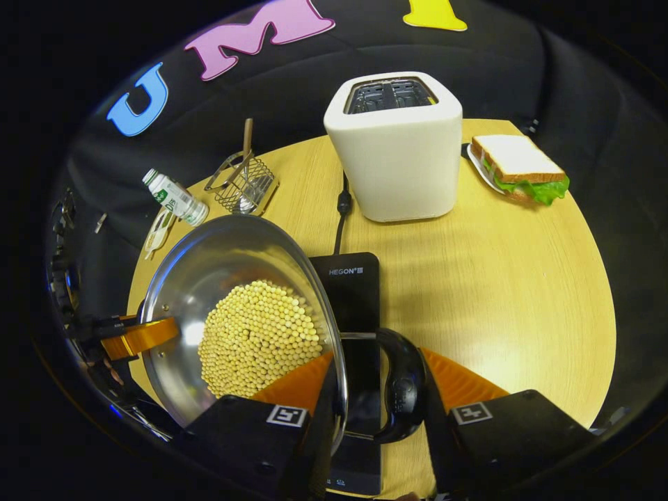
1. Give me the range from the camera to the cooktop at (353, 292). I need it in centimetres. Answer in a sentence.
The camera is separated from the cooktop at (353, 292) by 20.0 cm.
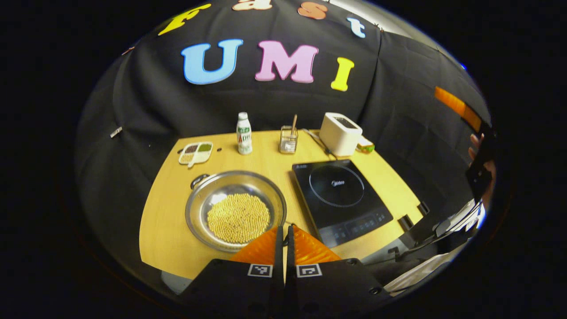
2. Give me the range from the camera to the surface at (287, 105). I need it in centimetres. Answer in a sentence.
The camera is separated from the surface at (287, 105) by 79.1 cm.
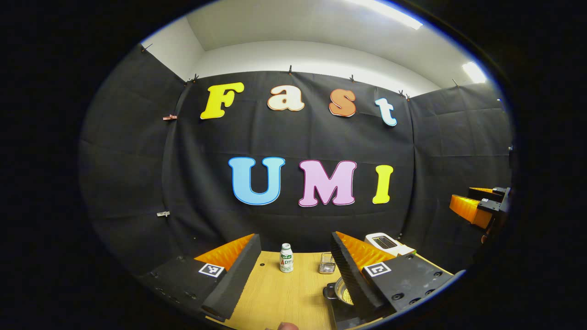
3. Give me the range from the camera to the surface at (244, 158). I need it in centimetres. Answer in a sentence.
The camera is separated from the surface at (244, 158) by 81.3 cm.
